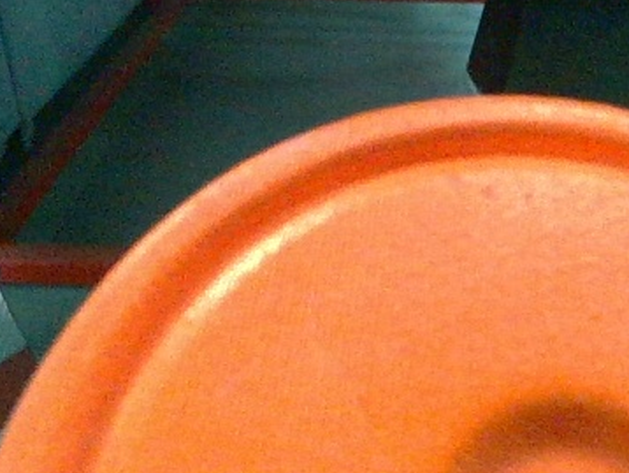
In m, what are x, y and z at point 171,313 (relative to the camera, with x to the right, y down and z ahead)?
(-0.014, 0.007, 0.070)

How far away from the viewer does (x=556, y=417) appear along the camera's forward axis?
65mm

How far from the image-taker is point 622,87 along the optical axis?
1.664ft

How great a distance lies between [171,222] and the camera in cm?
7.2

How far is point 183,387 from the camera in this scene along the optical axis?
6.8 centimetres

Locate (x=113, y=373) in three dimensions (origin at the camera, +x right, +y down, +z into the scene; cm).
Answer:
(-1.9, 1.3, 6.9)

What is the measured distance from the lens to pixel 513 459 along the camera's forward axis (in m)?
0.07

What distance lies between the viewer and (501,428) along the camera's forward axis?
0.214 feet

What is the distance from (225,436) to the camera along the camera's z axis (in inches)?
2.62

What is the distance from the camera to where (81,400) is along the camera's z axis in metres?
0.07

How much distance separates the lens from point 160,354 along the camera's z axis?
69 millimetres
